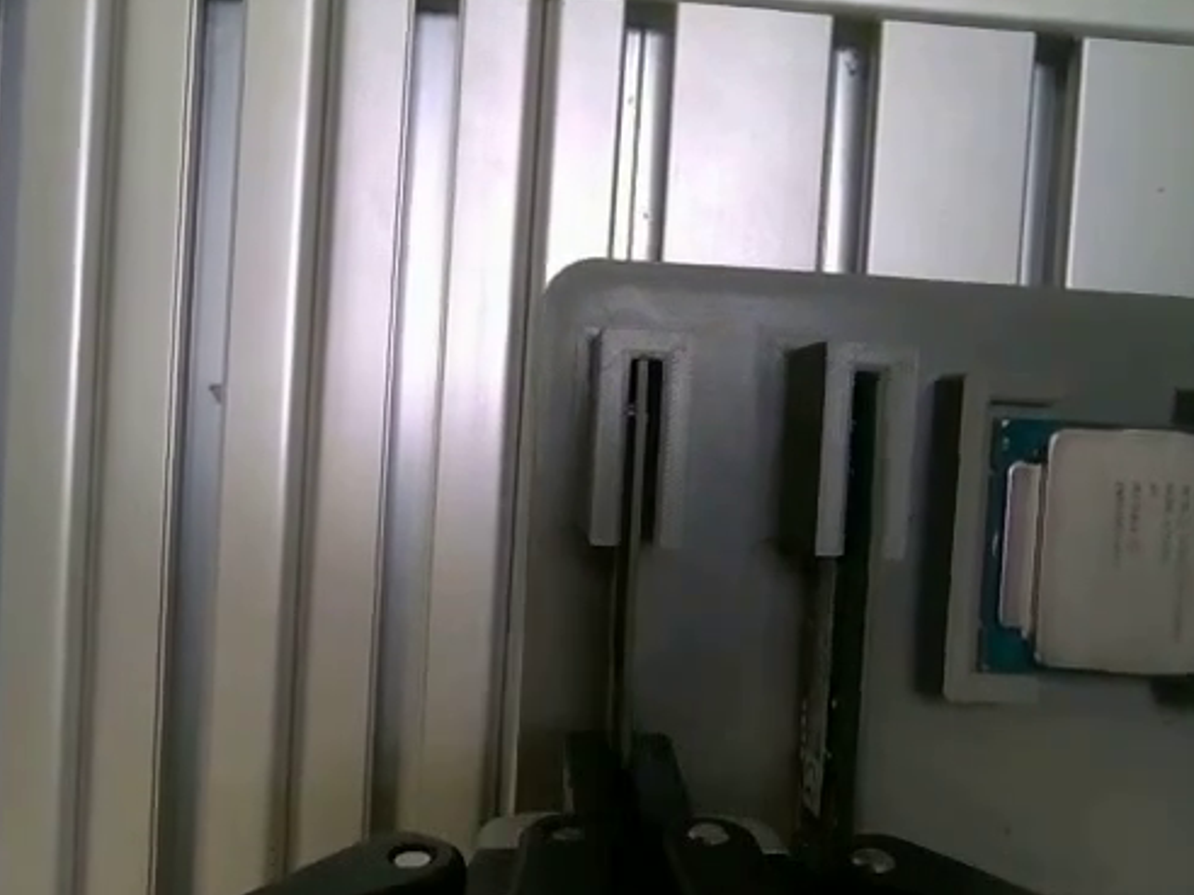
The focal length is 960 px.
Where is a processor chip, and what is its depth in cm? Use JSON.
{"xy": [1132, 537], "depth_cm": 16.3}
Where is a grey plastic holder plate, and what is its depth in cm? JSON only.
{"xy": [1153, 816], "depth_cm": 17.8}
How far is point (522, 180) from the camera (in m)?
0.181
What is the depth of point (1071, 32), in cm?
18.4
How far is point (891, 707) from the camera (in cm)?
17.5
